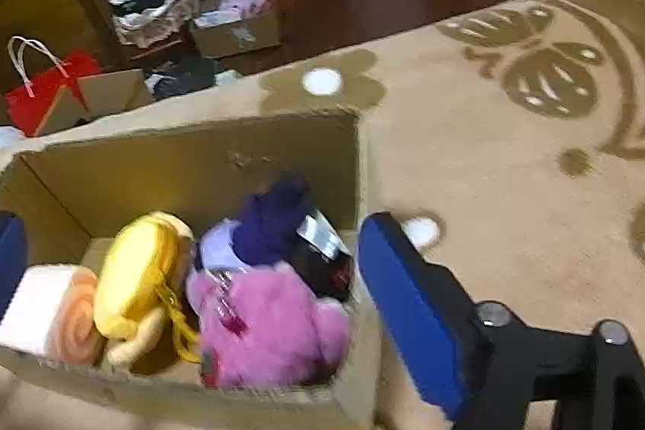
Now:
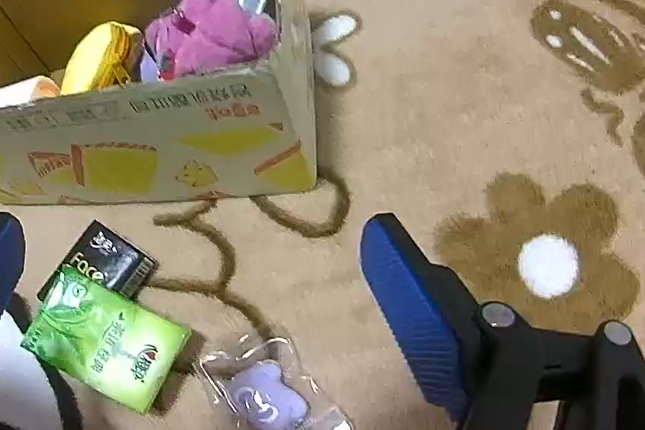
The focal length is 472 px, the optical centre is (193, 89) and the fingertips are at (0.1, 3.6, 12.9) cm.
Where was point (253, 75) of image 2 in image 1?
[310, 403]
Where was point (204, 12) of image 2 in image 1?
[261, 312]
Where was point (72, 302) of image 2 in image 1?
out of view
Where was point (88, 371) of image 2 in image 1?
out of view
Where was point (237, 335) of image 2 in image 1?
out of view
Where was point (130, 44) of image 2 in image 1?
[176, 257]
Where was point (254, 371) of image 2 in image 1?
out of view
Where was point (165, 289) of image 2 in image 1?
out of view
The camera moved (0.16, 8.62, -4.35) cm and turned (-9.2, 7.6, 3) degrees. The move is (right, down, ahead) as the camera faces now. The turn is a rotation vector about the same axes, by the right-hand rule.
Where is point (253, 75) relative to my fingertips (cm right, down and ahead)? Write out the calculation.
Match in image 1: (310, 403)
Lens distortion: too large to triangulate
Depth ≈ 19.0 cm
Right of the camera = (x - centre x) · depth / focal length = (253 - 193) · 19.0 / 472 = 2.4 cm
Down from the camera = (y - centre y) · depth / focal length = (75 - 89) · 19.0 / 472 = -0.6 cm
Offset = (right, down, depth) - fingertips = (2.4, -0.6, 19.0) - (0.1, 3.6, 12.9) = (2.3, -4.2, 6.1) cm
Between the fingers? no
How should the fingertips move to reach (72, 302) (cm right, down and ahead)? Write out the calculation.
Match in image 1: out of view, so can't triangulate
Depth ≈ 21.6 cm
Right of the camera ≈ -6.1 cm
Down from the camera ≈ 10.8 cm
Offset = (right, down, depth) - fingertips = (-6.1, 10.8, 21.6) - (0.1, 3.6, 12.9) = (-6.2, 7.2, 8.7) cm
Between the fingers? no
